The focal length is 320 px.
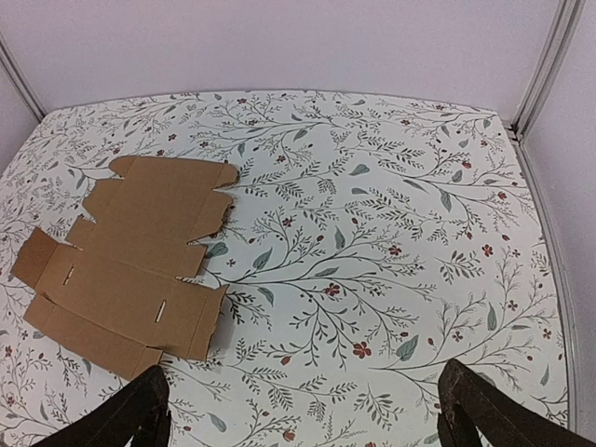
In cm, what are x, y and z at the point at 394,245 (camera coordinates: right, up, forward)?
(11.6, -2.9, 37.5)

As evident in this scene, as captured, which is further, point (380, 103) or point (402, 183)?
point (380, 103)

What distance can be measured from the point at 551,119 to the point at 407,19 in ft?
1.02

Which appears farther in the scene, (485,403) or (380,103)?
(380,103)

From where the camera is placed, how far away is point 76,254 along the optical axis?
1.297ft

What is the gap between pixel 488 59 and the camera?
17.22 inches

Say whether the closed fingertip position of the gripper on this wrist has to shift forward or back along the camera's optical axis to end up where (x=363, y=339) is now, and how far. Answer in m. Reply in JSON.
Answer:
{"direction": "forward", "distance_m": 0.223}

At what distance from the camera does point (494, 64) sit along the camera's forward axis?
44.2 centimetres

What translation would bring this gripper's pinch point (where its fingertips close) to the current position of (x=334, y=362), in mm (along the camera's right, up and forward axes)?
(35, -93, 211)

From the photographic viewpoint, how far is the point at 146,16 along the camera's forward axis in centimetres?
46.0

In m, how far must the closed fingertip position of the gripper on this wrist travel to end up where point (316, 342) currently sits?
0.24

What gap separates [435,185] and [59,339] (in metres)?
0.56

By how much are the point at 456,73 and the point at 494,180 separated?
210 millimetres

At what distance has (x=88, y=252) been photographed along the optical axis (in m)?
0.40

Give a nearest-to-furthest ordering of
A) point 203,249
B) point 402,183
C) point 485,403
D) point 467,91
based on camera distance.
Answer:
point 485,403
point 203,249
point 402,183
point 467,91

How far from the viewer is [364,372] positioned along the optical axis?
0.969 ft

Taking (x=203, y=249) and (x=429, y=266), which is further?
(x=203, y=249)

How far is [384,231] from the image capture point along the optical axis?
0.39 meters

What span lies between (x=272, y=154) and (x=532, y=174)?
44.5cm

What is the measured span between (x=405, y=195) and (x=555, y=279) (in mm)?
250

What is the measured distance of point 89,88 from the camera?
0.61 metres

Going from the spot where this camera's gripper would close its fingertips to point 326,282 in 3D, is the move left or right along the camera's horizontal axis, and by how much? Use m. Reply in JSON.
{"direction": "right", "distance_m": 0.029}

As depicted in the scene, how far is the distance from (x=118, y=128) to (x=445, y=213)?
61.6 centimetres

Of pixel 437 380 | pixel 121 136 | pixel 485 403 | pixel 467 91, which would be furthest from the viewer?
pixel 121 136

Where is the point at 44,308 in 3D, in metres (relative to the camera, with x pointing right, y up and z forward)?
(-0.362, -0.124, 0.338)

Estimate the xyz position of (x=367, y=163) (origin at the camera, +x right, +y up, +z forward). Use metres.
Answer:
(0.099, 0.085, 0.453)

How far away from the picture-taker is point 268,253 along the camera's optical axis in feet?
1.25
